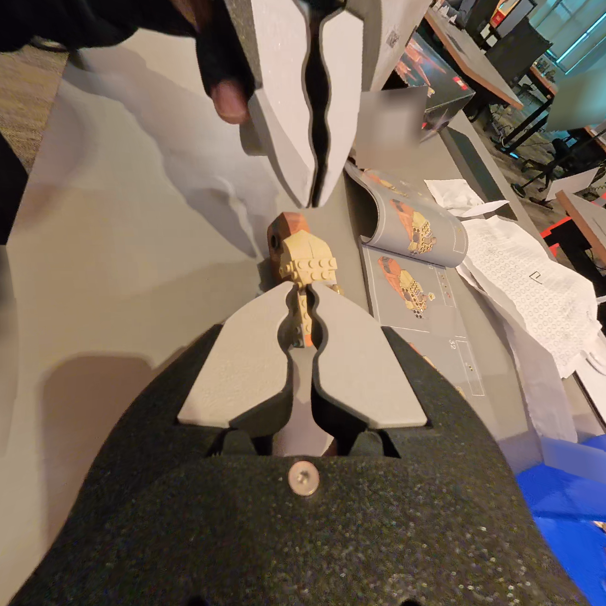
Q1. What's the camera's distance to the orange nose at pixel (283, 229)?
A1. 18.5 centimeters

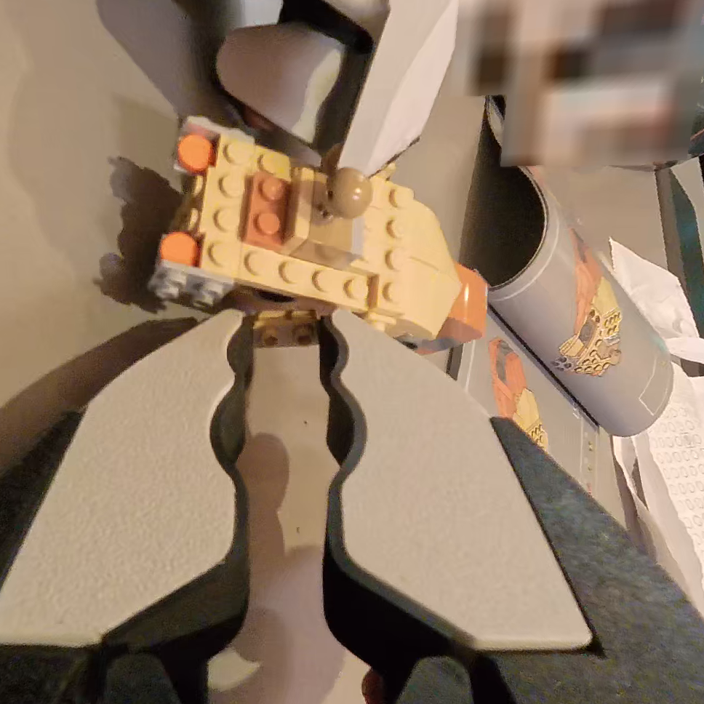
Q2. What's the camera's distance to the small ball-topped lever at pixel (345, 196)?
A2. 11.7 centimeters

